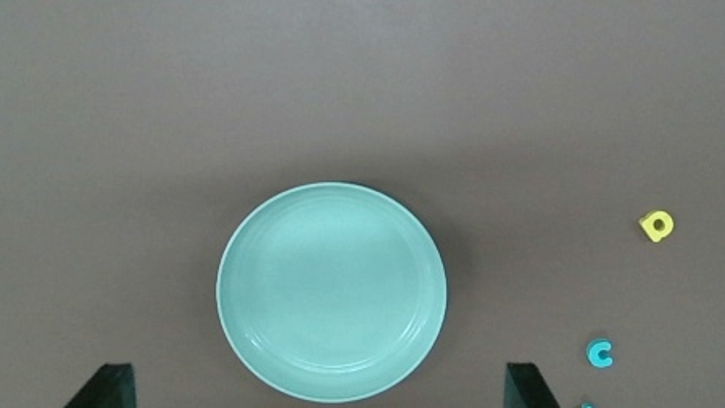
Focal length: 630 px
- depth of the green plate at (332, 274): 555 mm
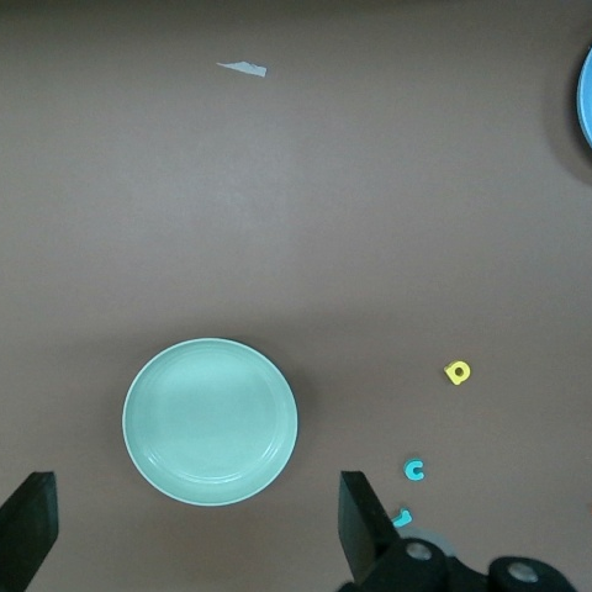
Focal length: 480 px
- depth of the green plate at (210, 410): 559 mm
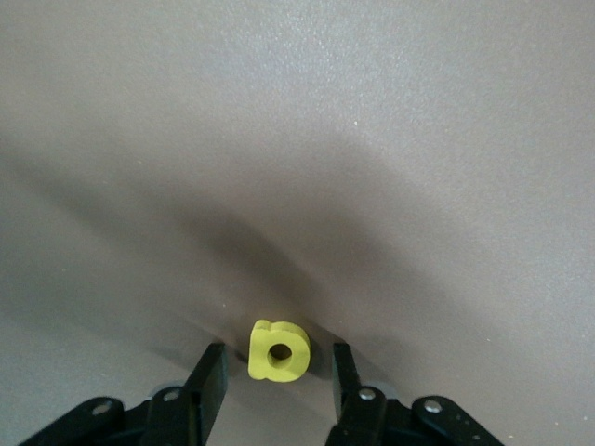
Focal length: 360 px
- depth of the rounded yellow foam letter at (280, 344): 153 mm
